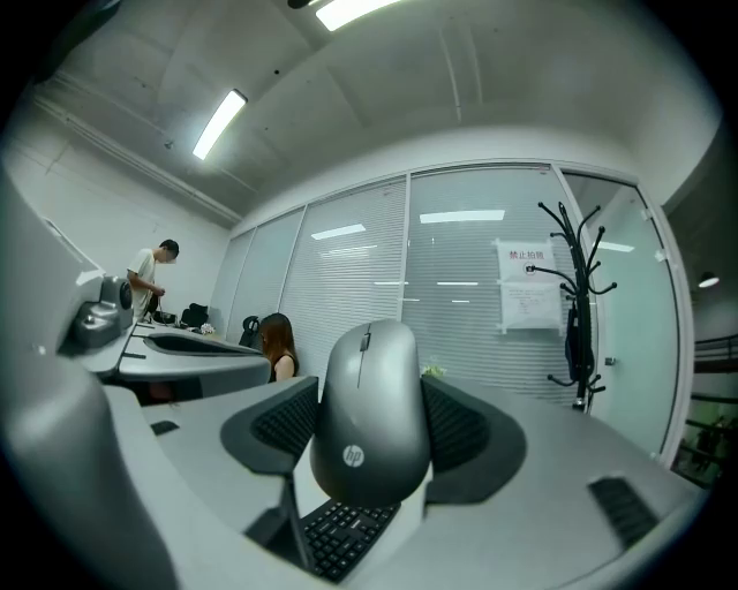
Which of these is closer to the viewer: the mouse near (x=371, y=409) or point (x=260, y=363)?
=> the mouse near (x=371, y=409)
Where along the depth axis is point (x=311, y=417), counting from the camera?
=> 7.7 centimeters
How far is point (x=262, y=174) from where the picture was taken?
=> 236.8 centimeters
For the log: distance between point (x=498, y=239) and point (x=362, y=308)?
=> 86.6 centimeters
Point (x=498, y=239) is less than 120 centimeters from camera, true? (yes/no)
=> yes
